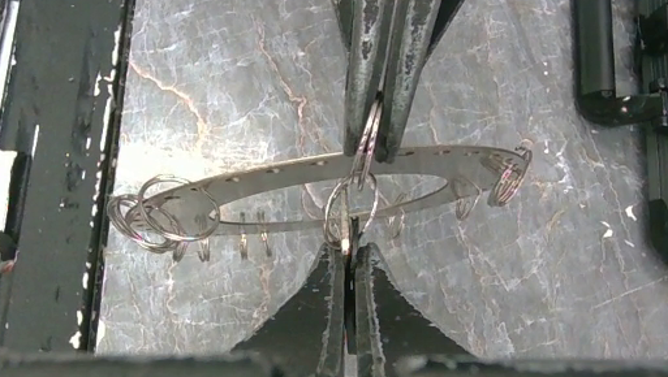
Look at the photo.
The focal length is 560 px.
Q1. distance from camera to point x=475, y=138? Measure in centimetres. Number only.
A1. 38.7

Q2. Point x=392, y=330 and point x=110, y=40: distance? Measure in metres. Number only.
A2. 0.333

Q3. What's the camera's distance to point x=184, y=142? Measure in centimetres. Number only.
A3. 35.5

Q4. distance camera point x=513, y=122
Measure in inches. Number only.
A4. 15.5

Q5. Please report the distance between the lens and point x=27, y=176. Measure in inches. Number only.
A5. 13.2

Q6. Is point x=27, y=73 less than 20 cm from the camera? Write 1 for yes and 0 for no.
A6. 0

